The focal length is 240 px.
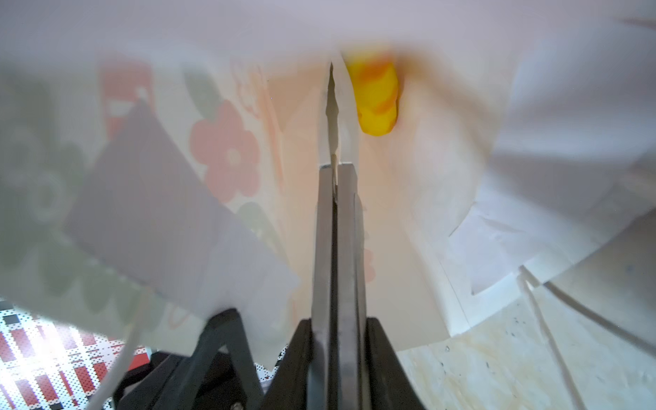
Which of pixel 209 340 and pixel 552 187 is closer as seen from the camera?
pixel 552 187

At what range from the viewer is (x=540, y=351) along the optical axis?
112mm

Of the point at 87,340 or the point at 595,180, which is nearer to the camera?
the point at 595,180

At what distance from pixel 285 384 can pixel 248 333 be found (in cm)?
9.3

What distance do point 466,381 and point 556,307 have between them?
98 mm

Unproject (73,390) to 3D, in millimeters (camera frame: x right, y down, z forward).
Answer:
(-571, 389, 557)

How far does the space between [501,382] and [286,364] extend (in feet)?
0.485

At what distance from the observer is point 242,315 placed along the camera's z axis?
13.2 cm

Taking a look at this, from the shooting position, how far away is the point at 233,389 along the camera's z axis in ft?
0.487

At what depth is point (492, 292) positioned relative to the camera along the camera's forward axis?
0.448ft

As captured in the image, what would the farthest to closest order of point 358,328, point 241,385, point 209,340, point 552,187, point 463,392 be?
point 463,392 > point 241,385 > point 209,340 > point 552,187 > point 358,328

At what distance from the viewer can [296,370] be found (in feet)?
0.200

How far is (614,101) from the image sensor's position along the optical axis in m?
0.068

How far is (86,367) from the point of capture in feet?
1.815

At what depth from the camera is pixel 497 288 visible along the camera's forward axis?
5.20 inches

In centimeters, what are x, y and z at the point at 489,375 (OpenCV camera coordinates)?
(10.1, 9.9, 14.5)

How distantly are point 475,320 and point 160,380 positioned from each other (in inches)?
7.25

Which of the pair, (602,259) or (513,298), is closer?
(602,259)

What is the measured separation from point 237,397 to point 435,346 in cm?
15.6

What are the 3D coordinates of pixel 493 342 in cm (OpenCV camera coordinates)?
(9.9, 7.7, 14.0)

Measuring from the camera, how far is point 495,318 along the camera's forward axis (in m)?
0.136

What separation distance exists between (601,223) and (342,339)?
0.101m

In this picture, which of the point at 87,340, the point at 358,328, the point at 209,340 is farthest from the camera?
the point at 87,340
